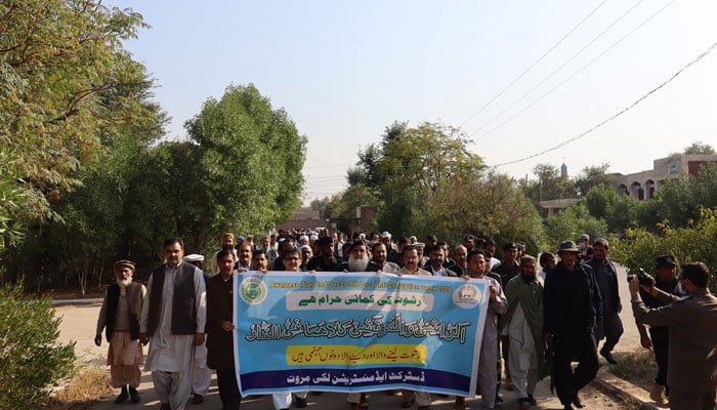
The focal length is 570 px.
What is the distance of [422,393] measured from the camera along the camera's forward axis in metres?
5.76

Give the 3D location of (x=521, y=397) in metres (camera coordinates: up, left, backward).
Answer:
(-2.02, -1.72, -6.02)

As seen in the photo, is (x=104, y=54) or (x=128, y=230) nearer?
(x=104, y=54)

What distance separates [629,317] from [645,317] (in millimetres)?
8081

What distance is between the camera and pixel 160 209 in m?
18.3

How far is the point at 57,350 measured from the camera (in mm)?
5961

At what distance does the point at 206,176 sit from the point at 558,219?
2067cm

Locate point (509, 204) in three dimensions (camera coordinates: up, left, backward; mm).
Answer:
(20, -5892, -22281)

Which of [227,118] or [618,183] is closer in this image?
[227,118]

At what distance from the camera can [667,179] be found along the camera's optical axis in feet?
124

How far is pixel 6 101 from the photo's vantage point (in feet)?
26.4

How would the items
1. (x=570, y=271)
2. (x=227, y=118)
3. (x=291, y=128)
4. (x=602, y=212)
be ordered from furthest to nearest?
(x=602, y=212)
(x=291, y=128)
(x=227, y=118)
(x=570, y=271)

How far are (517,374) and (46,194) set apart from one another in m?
14.4

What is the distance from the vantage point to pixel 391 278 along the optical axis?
5965 millimetres

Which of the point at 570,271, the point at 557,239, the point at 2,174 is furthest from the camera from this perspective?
the point at 557,239

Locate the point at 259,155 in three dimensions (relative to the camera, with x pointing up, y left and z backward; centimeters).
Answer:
(163, 324, -1875)

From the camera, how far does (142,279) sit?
21094 mm

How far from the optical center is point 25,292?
19375 millimetres

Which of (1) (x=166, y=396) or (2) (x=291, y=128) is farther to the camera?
(2) (x=291, y=128)

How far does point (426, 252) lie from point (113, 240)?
10.7 metres

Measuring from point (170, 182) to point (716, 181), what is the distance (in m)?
30.8

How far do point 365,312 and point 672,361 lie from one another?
9.15 feet

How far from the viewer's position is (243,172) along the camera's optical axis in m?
18.0
